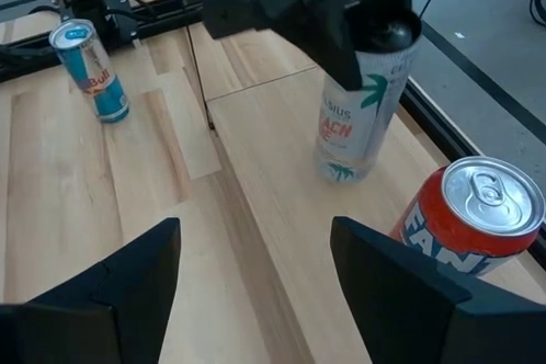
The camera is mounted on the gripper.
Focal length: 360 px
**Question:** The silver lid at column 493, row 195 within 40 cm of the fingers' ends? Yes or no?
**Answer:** yes

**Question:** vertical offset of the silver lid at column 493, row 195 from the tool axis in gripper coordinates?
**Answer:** down 3.3 cm

